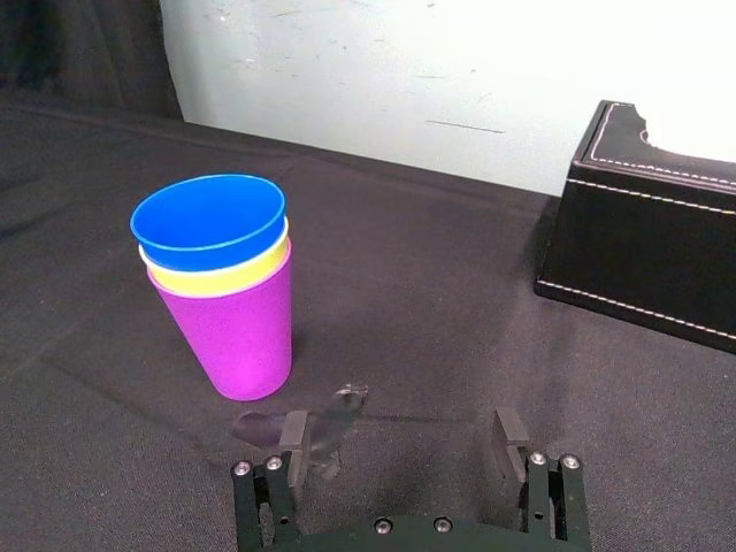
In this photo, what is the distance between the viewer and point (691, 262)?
24.4 centimetres

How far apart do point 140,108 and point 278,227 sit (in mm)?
781

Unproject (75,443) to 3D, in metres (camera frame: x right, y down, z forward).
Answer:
(-0.146, 0.079, 0.220)

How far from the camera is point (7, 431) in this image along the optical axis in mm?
226

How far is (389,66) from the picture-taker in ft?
2.238

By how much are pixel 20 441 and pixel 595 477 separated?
277 mm

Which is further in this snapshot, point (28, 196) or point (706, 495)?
point (28, 196)

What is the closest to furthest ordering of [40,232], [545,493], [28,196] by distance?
[545,493] → [40,232] → [28,196]

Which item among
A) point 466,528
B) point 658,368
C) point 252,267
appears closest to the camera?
point 466,528

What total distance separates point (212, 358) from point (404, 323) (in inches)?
4.73

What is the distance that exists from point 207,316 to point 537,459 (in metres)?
0.137

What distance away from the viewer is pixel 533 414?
9.15 inches

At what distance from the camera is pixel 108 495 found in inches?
7.88

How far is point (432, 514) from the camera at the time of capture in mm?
193

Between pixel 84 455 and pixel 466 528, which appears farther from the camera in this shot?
pixel 84 455

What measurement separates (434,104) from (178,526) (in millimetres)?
641

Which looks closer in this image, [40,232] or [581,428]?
[581,428]

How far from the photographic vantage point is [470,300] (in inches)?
11.88

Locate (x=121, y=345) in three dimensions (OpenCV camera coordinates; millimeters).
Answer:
(-152, 38, 272)

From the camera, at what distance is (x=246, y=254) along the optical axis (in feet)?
0.578

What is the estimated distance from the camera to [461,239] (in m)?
0.359

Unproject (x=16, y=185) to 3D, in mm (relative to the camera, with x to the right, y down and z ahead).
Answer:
(-347, -95, 437)

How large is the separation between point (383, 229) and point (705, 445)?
0.819 feet
